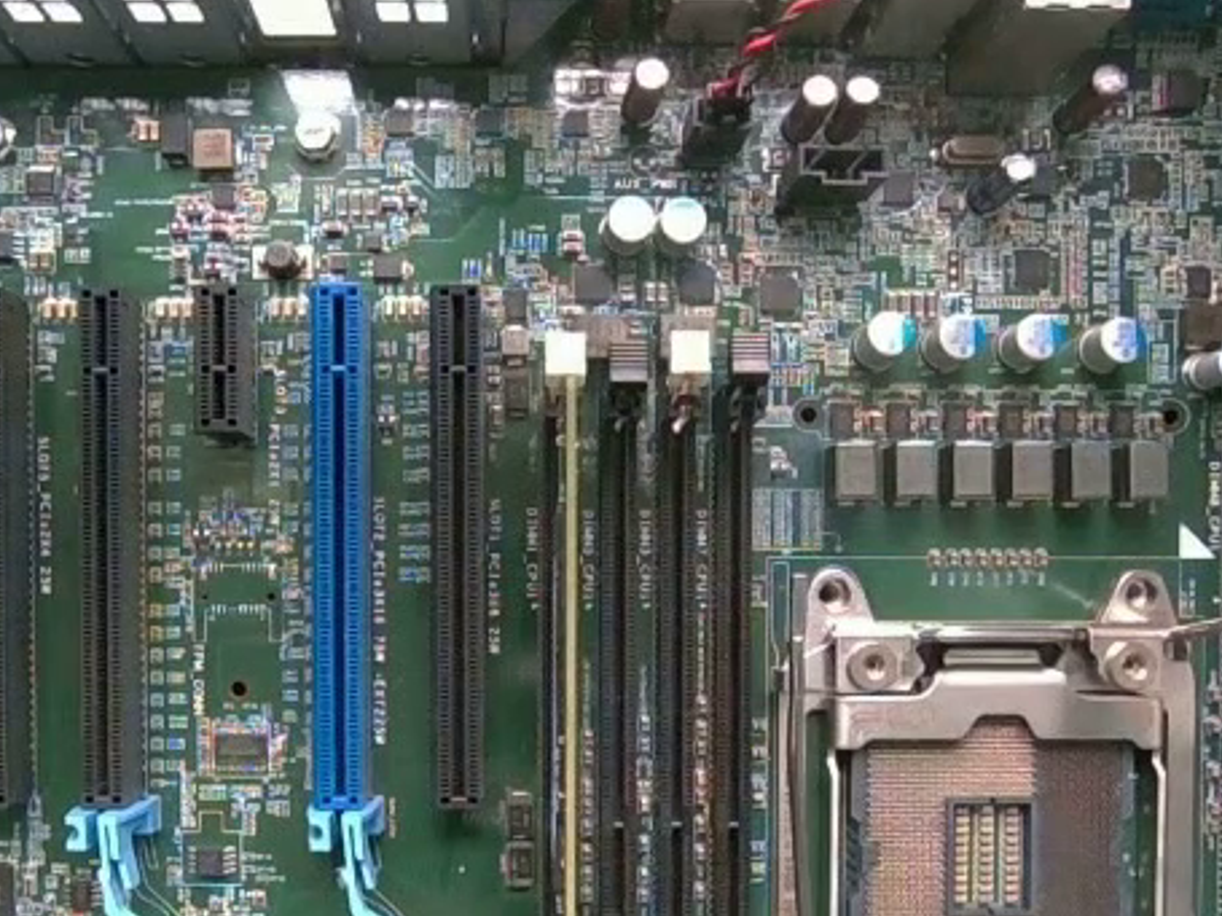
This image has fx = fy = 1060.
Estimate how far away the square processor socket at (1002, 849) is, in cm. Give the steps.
Real size ≈ 7.5 cm
Opposite edges: (781, 852), (1194, 847)
Size in pixels = √((1194 − 781)² + (852 − 847)²) = 413 px
Distance = focal length × real size / size in pixels = 1060 × 7.5 / 413 = 19.2 cm
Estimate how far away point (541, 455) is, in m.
0.19
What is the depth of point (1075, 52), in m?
0.17
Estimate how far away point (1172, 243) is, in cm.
19.0
